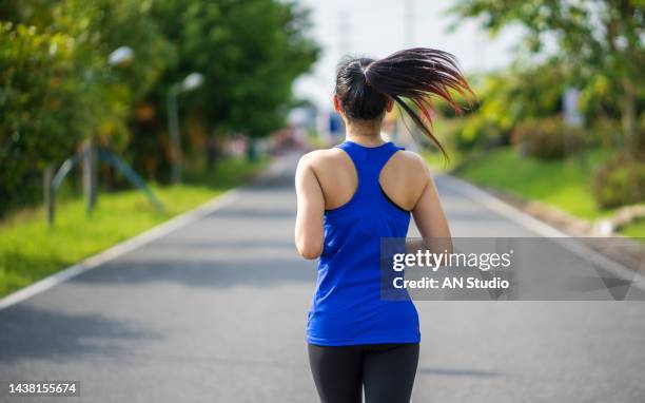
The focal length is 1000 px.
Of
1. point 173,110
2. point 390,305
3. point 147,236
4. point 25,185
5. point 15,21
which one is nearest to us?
point 390,305

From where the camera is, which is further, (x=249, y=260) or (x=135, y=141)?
(x=135, y=141)

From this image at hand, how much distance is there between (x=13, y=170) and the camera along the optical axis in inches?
459

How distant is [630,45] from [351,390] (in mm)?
15298

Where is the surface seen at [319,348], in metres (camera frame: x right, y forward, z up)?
(-0.01, 3.10, -0.46)

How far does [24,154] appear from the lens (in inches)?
465

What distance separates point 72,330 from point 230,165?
150ft

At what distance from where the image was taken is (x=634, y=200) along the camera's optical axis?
18.6 m

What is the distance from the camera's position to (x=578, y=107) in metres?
22.5

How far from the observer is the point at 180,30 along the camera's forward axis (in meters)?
36.2

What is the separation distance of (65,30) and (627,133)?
1168 centimetres

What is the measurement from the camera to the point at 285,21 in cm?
5166

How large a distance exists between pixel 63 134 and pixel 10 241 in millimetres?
3326

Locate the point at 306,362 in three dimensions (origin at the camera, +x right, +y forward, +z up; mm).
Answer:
(-113, 6891, -1109)

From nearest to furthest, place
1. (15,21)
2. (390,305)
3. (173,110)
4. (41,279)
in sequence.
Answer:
(390,305) < (41,279) < (15,21) < (173,110)

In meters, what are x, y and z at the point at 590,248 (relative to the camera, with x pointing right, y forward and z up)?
(3.79, 14.10, -0.66)

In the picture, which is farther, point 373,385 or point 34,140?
point 34,140

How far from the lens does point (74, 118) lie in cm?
1206

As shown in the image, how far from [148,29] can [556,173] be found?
1483 centimetres

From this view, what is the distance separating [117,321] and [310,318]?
5.75 metres

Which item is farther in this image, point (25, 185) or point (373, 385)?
point (25, 185)

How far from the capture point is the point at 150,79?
21.3 metres

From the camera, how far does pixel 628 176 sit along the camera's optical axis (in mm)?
18844
